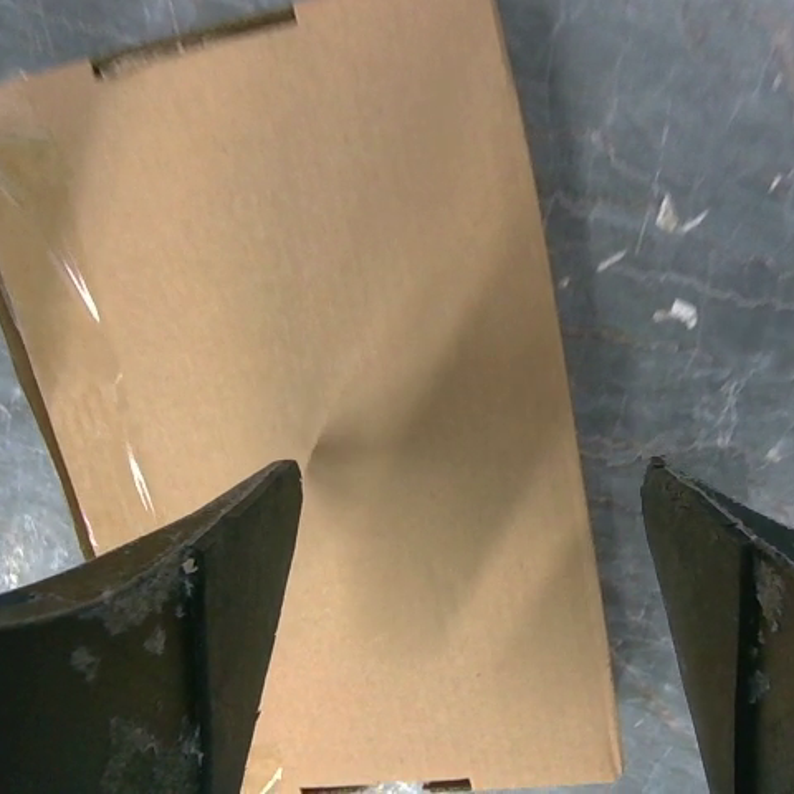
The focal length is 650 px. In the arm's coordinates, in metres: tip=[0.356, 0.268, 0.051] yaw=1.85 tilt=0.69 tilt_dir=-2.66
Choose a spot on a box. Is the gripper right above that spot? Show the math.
Box: pixel (257, 235)
Spot straight below the gripper: (473, 471)
Gap right in the picture ~ -0.048 m
Gap up in the picture ~ 0.054 m
Picture right, in the arm's axes = (cos(yaw), sin(yaw)) = (cos(1.85), sin(1.85)) = (-0.276, 0.961)
Picture up, in the arm's axes = (-sin(yaw), cos(yaw)) = (-0.961, -0.276)
Move = gap right * picture right + gap up * picture up = -0.048 * (-0.276, 0.961) + 0.054 * (-0.961, -0.276) = (-0.039, -0.061) m
New position = tip + move = (0.356, 0.268) + (-0.039, -0.061) = (0.317, 0.207) m
Length of the move = sqrt((-0.039)**2 + (-0.061)**2) = 0.072 m
Lined up (within 0.02 m)? 0.072 >= 0.02, so no
